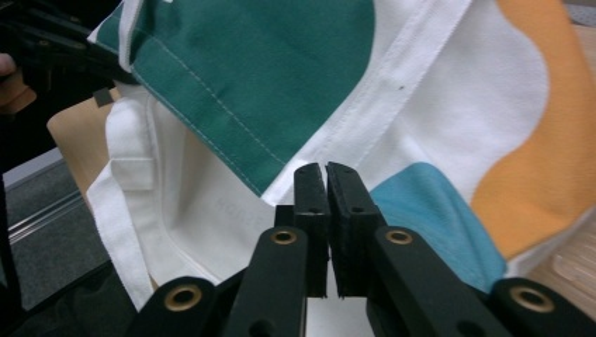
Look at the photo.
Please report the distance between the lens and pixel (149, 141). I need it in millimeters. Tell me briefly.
In camera coordinates, pixel (149, 141) has a depth of 217 mm.
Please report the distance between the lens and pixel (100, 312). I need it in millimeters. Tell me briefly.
In camera coordinates, pixel (100, 312) has a depth of 298 mm.
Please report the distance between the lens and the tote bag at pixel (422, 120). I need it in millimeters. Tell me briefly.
In camera coordinates, the tote bag at pixel (422, 120) has a depth of 175 mm.
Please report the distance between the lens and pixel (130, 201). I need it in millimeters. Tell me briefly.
In camera coordinates, pixel (130, 201) has a depth of 210 mm.
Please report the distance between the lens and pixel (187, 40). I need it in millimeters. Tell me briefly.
In camera coordinates, pixel (187, 40) has a depth of 173 mm.
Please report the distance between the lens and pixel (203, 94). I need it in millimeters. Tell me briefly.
In camera coordinates, pixel (203, 94) has a depth of 169 mm.
